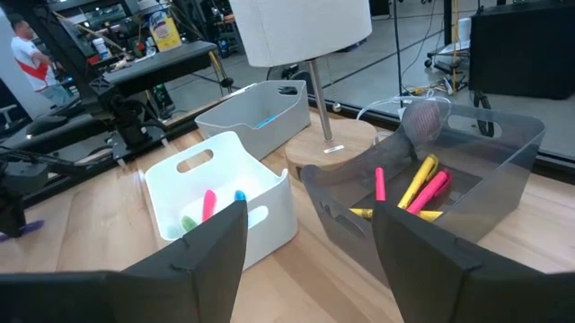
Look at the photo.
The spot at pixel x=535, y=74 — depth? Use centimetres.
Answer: I'd say 180 centimetres.
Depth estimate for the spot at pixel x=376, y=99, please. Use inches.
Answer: Around 111 inches.
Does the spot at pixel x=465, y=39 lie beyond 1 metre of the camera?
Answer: Yep
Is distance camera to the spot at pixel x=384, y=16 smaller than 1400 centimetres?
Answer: Yep
